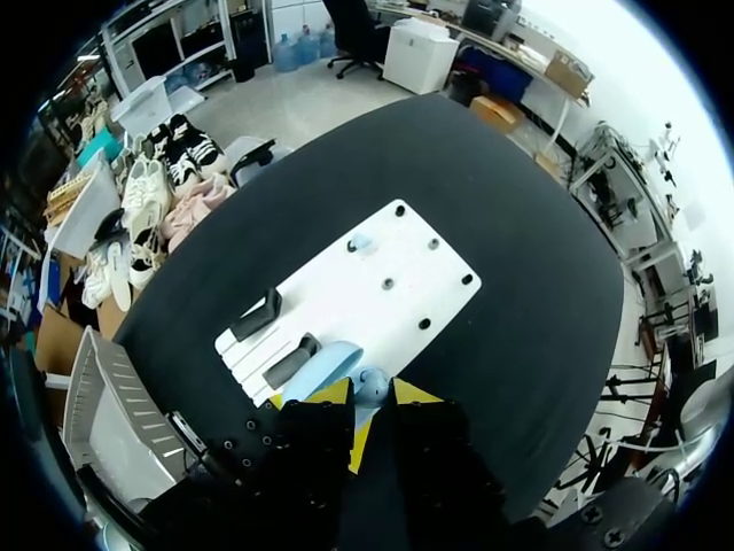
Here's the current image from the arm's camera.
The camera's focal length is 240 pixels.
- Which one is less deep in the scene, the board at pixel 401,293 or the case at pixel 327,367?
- The case.
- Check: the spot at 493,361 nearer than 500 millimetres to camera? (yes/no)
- Yes.
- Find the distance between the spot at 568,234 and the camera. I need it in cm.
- 35.5 centimetres.
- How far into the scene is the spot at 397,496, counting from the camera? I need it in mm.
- 208 millimetres.
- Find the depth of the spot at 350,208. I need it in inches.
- 12.2 inches.
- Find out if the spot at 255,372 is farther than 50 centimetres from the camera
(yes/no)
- No.
